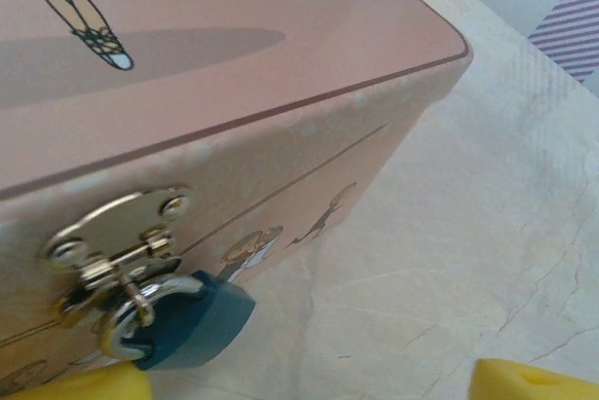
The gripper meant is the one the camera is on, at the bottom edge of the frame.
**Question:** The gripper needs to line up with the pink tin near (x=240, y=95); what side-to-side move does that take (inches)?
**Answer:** Roughly 0.5in to the left.

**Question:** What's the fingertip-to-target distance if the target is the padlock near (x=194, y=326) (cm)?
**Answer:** Something like 2.9cm.

